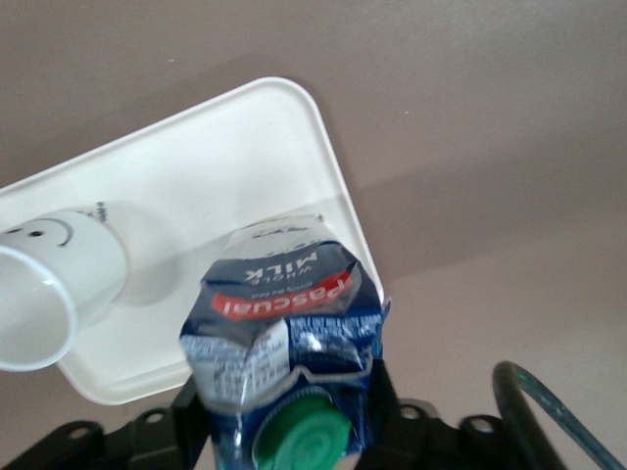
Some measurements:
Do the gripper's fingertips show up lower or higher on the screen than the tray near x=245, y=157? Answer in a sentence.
The gripper's fingertips are lower in the photo.

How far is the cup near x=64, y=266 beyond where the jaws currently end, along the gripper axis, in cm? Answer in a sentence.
For the fingertips to be even with the cup near x=64, y=266, the arm must advance 9 cm.

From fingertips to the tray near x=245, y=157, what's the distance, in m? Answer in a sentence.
From the end effector fingertips to the tray near x=245, y=157 it is 0.18 m.

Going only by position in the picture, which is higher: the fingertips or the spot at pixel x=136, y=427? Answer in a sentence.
The fingertips are higher in the picture.

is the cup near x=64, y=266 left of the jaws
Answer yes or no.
Yes

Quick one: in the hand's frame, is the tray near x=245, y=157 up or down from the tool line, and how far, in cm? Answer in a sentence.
The up/down move of the end effector in its own frame that lines it up with the tray near x=245, y=157 is 11 cm up.

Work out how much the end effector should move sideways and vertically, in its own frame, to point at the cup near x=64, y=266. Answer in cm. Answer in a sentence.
In the gripper frame, pointing the fingers straight at the cup near x=64, y=266 calls for a shift of 15 cm left and 3 cm up.

